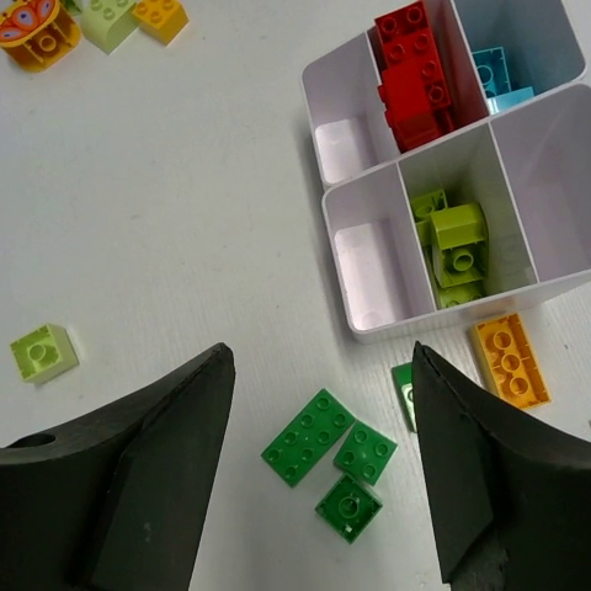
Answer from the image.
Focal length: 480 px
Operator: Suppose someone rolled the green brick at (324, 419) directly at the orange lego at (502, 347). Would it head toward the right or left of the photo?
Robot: right
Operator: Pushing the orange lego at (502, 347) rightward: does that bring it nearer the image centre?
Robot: no
